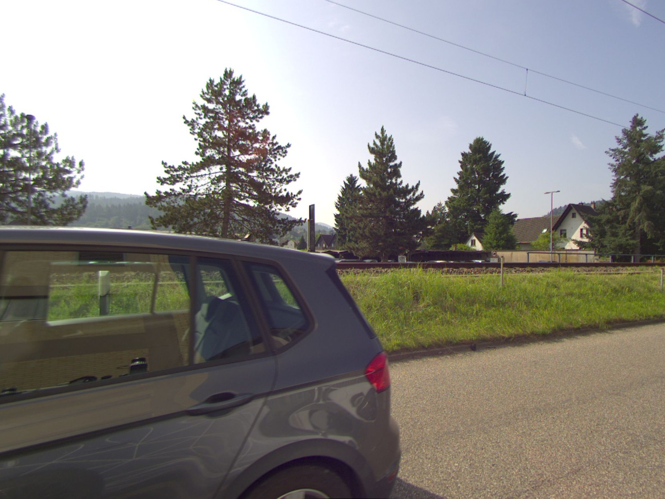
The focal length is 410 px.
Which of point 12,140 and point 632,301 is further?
point 12,140

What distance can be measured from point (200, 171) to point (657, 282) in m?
21.9

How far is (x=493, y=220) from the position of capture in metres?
62.4

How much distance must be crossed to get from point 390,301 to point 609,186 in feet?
184

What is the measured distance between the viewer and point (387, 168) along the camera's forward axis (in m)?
30.3

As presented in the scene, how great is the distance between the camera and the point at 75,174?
70.9ft

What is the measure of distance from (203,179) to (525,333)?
68.5 ft

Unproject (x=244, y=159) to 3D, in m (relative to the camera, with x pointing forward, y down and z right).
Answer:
(25.88, -5.42, -5.46)

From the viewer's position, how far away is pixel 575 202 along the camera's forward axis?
62.3 meters

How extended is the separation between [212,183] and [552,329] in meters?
21.7

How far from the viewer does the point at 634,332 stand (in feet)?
25.0

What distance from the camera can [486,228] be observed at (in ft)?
206

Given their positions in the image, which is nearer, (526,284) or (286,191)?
(526,284)

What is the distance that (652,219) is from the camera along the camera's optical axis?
46373 millimetres

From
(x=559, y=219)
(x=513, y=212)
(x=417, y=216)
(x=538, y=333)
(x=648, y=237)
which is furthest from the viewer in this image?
(x=513, y=212)

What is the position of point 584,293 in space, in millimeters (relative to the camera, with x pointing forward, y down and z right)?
(9702, 1034, 6175)

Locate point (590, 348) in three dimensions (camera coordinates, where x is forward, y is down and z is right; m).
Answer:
(6.45, 1.55, 4.21)

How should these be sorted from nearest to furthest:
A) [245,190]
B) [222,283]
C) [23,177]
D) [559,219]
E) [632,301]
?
1. [222,283]
2. [632,301]
3. [23,177]
4. [245,190]
5. [559,219]

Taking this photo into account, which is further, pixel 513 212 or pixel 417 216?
pixel 513 212

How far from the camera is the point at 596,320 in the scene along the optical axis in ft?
27.0

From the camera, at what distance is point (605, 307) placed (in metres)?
9.03

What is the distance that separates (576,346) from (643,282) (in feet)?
24.8

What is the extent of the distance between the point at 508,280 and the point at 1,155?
2123 centimetres
